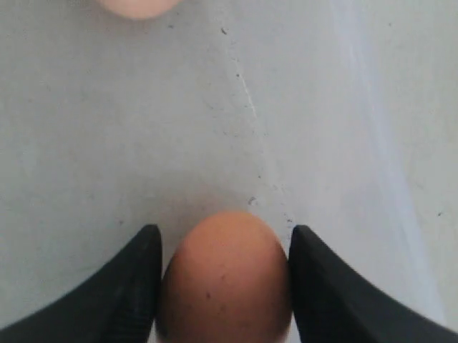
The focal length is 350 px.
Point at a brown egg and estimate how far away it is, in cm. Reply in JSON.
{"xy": [225, 291], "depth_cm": 9.9}
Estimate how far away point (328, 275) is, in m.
0.086
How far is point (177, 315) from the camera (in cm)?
10.0
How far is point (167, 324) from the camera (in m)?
0.100
